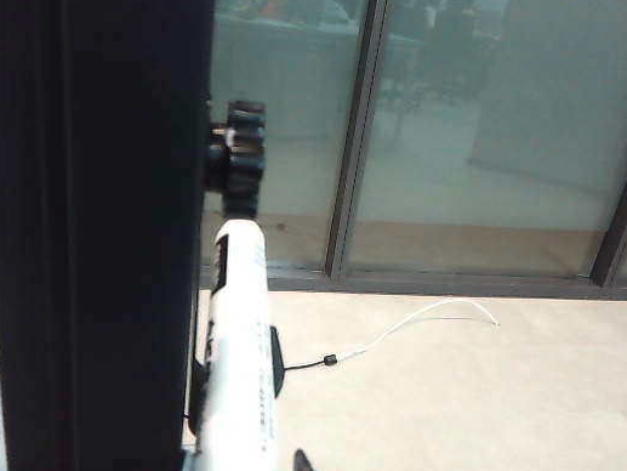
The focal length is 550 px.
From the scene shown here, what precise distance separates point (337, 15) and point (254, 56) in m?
0.258

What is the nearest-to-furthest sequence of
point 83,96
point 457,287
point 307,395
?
point 83,96 < point 307,395 < point 457,287

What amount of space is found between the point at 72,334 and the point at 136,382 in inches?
0.57

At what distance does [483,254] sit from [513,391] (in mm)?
581

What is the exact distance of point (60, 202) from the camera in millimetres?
85

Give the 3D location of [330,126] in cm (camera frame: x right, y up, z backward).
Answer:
(5.1, 33.1, -169.0)

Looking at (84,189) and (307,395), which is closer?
(84,189)

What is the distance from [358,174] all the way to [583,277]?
3.408 feet

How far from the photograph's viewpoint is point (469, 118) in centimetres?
176.4

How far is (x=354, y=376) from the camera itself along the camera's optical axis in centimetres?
152.2

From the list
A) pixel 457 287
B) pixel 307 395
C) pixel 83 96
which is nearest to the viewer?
pixel 83 96

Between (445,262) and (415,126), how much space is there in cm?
53.0

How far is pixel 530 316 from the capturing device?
6.501 ft

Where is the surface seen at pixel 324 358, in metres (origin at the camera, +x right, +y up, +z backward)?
(0.031, -0.350, -1.562)

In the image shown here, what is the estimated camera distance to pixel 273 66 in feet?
5.169

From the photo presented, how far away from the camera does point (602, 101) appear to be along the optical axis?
1823 mm

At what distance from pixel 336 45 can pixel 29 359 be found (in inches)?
62.62

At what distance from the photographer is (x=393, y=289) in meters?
1.967

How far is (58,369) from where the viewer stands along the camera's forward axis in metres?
0.100

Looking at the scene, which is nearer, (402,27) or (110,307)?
(110,307)

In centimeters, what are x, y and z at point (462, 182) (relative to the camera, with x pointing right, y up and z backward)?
(49.7, 17.6, -186.3)

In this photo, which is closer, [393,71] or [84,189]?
[84,189]

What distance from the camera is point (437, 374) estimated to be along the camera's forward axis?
5.192 feet
